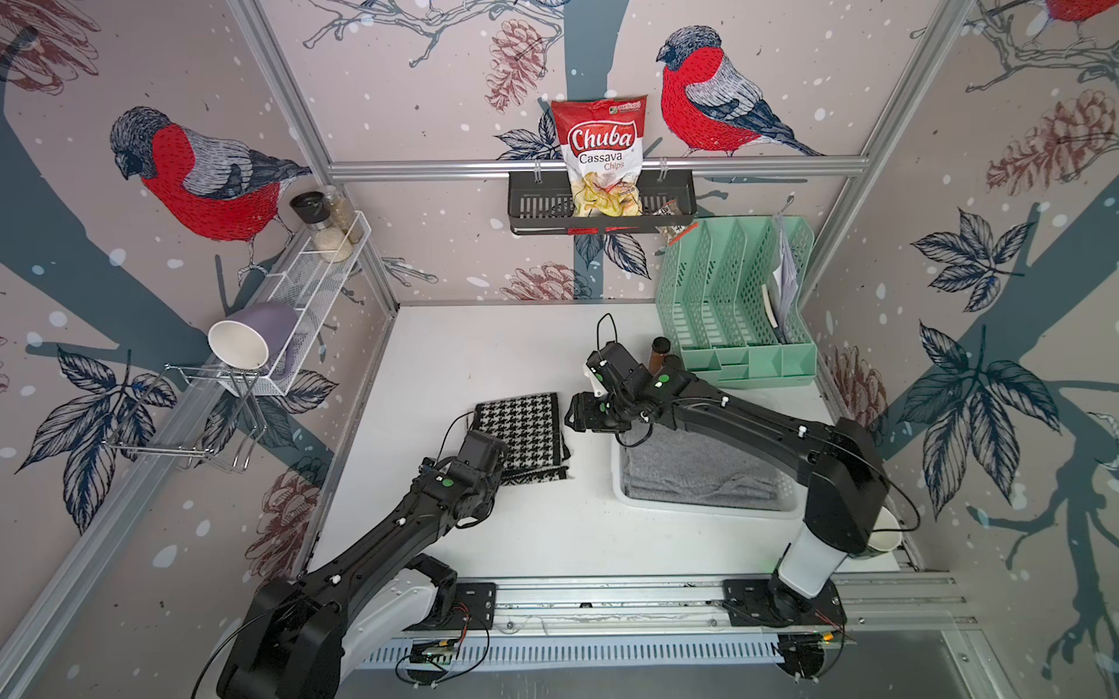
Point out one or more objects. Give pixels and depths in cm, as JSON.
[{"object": "purple cup", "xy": [250, 338], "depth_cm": 61.9}, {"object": "Chuba cassava chips bag", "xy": [604, 176], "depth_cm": 86.6}, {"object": "wire cup holder", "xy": [211, 415], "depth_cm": 68.0}, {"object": "black lid spice jar", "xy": [333, 244], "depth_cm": 84.5}, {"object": "glass jar on shelf", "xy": [341, 210], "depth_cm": 86.2}, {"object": "green desk file organizer", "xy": [727, 289], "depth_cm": 112.7}]
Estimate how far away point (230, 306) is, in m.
0.723
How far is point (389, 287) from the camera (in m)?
1.229
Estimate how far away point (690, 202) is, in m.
0.939
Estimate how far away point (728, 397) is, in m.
0.550
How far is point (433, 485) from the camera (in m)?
0.610
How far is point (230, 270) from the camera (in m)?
0.723
